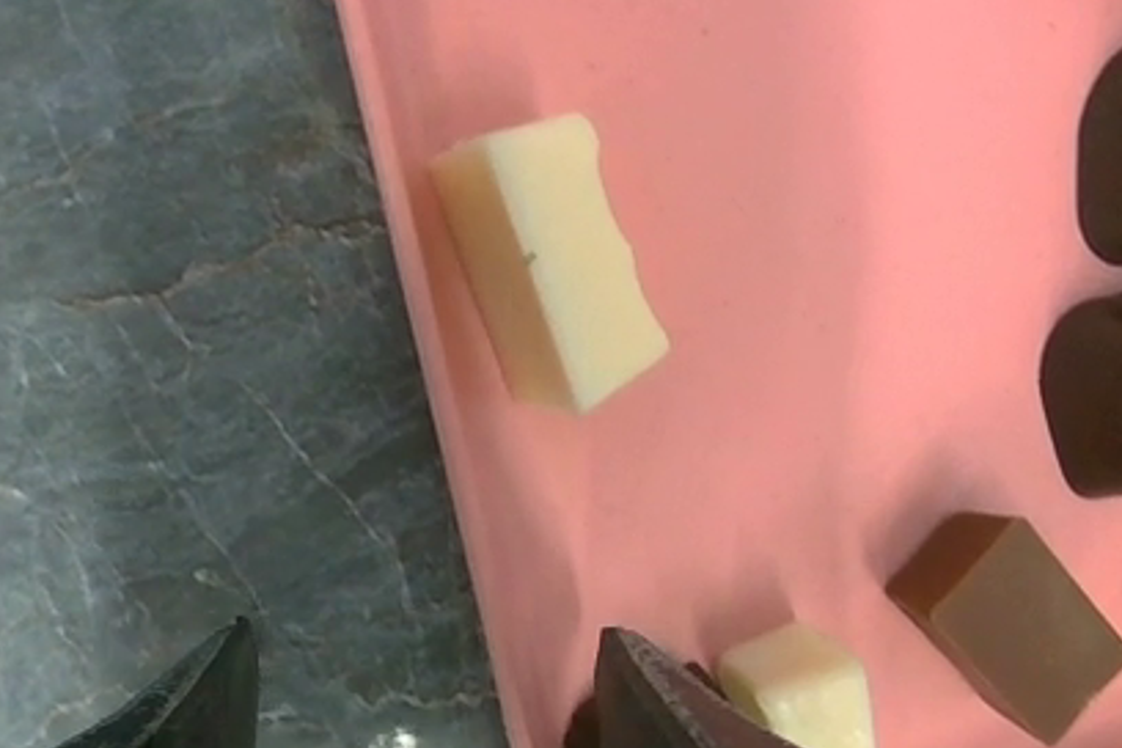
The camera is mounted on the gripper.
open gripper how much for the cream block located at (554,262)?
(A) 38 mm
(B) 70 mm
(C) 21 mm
C

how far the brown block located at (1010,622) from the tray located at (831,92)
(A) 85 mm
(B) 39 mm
A

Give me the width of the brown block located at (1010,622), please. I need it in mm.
22 mm

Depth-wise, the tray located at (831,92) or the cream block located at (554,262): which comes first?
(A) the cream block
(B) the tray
A

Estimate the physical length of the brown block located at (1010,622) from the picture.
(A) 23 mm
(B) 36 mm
B

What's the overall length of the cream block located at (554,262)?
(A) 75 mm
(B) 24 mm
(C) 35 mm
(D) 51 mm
C

